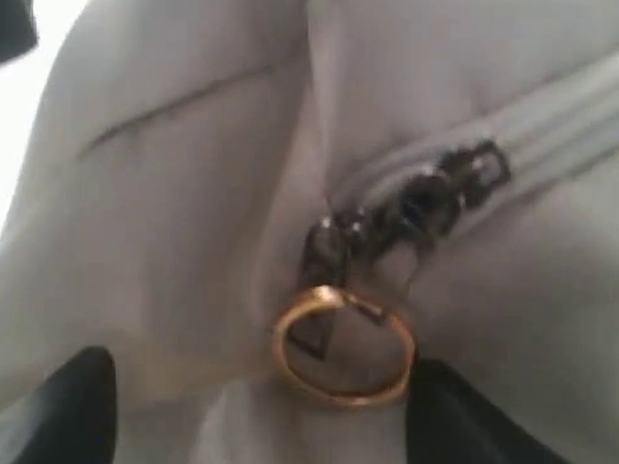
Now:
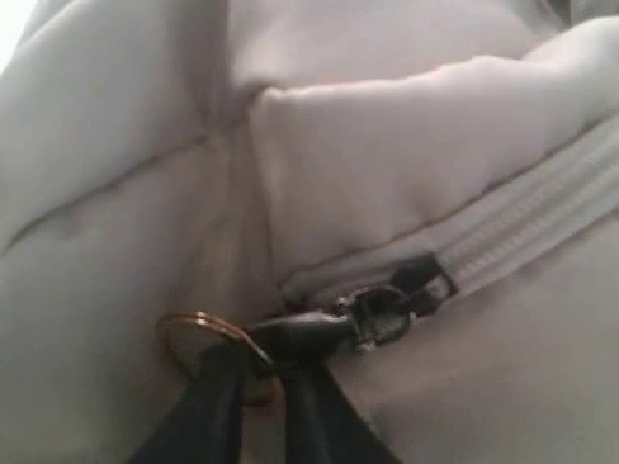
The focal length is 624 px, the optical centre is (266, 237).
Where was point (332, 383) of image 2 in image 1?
on the gripper
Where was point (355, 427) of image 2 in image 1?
on the gripper
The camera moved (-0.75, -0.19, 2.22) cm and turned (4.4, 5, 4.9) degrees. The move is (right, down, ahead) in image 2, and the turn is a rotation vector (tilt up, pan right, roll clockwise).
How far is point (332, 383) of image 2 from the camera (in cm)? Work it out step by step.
Match in image 1: it moves with the camera, so can't triangulate
Depth by eye: about 10.4 cm
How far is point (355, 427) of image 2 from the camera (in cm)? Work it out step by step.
Match in image 1: it moves with the camera, so can't triangulate
Depth by eye: about 9.0 cm
